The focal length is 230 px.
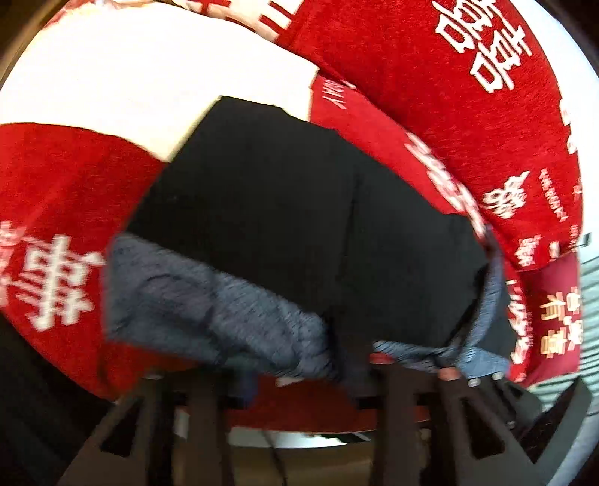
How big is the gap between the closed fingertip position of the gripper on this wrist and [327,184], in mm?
84

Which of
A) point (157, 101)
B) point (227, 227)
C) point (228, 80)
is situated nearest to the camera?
point (227, 227)

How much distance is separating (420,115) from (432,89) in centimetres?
6.8

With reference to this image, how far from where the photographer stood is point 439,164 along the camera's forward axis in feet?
1.476

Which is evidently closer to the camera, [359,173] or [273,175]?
[273,175]

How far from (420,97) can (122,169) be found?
0.485 meters

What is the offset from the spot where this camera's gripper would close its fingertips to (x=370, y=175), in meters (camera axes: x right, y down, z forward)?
(0.056, -0.100, 0.044)

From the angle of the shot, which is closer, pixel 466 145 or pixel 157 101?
pixel 157 101

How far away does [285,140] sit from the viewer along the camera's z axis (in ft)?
0.468

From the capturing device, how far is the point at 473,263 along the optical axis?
237mm

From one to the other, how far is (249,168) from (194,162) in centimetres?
3.3

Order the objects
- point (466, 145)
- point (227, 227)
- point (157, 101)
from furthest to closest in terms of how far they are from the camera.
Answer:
point (466, 145) > point (157, 101) > point (227, 227)

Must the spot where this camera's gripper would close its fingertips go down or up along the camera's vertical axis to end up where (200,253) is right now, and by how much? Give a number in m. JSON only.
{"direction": "up", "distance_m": 0.036}

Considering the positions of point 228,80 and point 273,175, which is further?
point 228,80

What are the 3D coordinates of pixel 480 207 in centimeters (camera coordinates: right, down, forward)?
(52.6, -14.0, 51.5)

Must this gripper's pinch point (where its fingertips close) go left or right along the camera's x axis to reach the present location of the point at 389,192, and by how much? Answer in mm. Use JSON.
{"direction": "right", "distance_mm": 75}

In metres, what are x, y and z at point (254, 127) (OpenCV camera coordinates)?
(-0.032, -0.087, 0.137)

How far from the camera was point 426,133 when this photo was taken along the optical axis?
39.8cm

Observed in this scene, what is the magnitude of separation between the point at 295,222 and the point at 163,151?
0.110m

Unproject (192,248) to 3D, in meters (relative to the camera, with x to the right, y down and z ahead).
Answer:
(-0.052, -0.003, 0.101)

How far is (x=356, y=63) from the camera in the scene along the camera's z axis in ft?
1.007

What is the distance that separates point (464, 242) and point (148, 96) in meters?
0.374

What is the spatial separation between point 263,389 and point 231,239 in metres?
0.095

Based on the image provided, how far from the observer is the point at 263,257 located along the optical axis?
114mm

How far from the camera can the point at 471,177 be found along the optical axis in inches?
17.52

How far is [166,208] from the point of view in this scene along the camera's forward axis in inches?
4.02

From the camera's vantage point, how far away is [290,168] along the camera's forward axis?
136 millimetres
